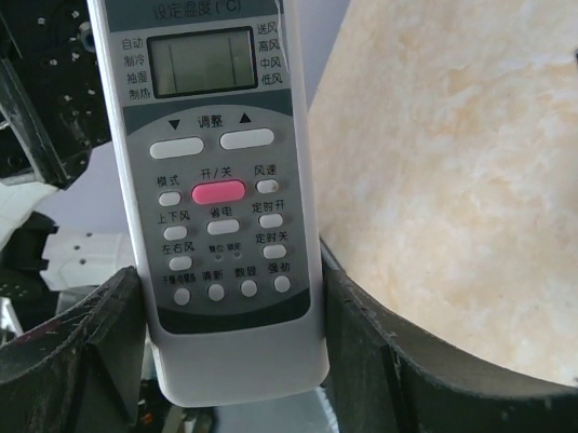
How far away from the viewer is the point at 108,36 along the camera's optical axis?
112mm

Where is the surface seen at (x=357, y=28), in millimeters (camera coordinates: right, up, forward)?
(96, 269, 675)

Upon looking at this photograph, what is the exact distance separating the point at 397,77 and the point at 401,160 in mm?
111

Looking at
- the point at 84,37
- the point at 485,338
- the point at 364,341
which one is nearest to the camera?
the point at 364,341

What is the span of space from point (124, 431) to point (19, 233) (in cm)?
47.2

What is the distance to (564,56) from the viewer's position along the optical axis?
0.358 metres

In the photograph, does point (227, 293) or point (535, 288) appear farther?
point (535, 288)

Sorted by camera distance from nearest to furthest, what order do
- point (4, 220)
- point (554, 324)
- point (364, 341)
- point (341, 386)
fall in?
point (364, 341) → point (341, 386) → point (554, 324) → point (4, 220)

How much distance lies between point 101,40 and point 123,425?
93 mm

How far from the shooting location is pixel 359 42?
0.662 meters

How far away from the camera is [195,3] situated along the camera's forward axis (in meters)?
0.112

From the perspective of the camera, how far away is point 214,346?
0.130 m

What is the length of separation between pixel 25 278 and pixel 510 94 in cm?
50.8

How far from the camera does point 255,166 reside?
0.402 ft

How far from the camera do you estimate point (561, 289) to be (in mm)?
323

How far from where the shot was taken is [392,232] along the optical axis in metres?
0.503

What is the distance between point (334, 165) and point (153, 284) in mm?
542

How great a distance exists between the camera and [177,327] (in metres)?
0.129

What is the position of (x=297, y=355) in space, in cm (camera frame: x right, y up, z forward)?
(0.2, -3.9, 13.3)

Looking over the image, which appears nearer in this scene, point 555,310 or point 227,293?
point 227,293

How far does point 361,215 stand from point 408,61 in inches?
7.22

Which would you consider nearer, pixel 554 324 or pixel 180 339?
pixel 180 339

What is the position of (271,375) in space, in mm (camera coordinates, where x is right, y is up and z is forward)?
(-5, -45, 133)
